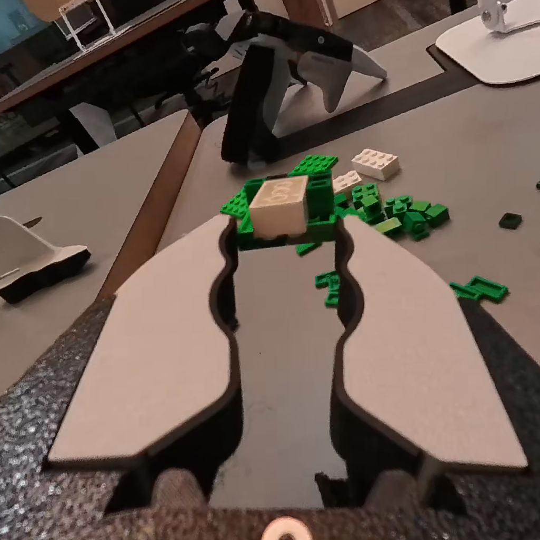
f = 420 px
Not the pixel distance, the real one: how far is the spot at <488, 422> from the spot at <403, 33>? 290.5 cm.
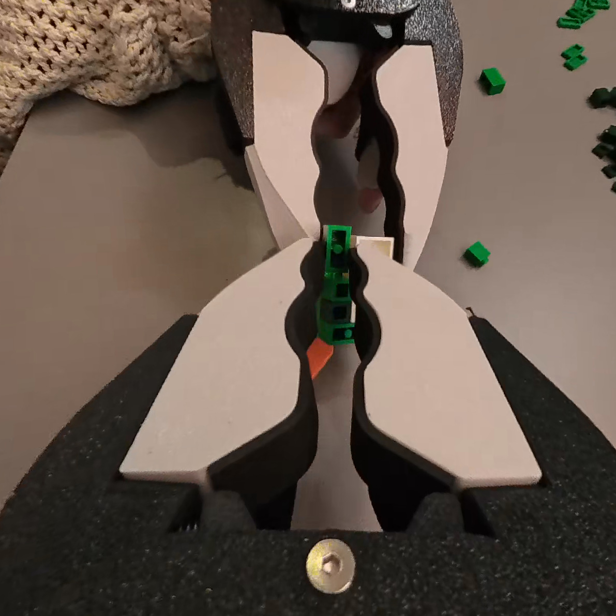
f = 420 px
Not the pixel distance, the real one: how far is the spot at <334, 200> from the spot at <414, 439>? 18.6 cm.
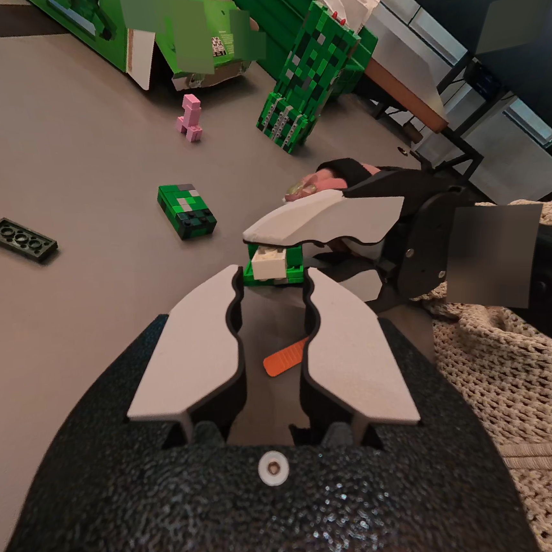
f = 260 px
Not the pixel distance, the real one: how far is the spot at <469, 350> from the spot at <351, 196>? 23.3 cm.
